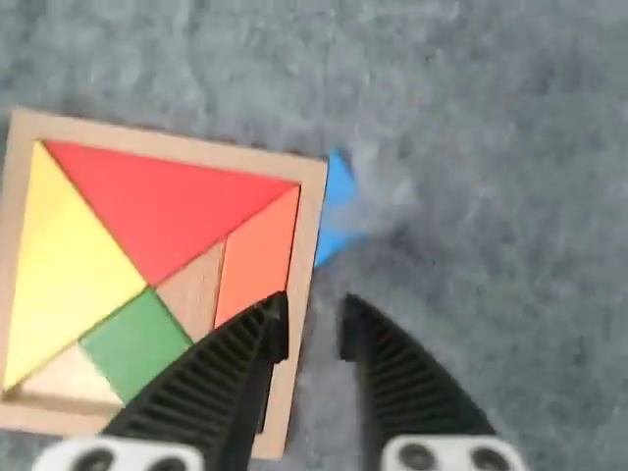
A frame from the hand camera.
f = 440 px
The depth of the spot at (165, 259) is 0.17 m.
From where the picture was taken, the square wooden tray at (167, 148) is about 0.17 m away.
From the square wooden tray at (167, 148) to the spot at (50, 382) it is 0.11 m.
Along the camera's viewing axis, the spot at (263, 209) is 0.18 m out.
The distance between the camera and the spot at (19, 136) comes out to 0.17 m.
The spot at (156, 136) lies at roughly 0.17 m from the camera.
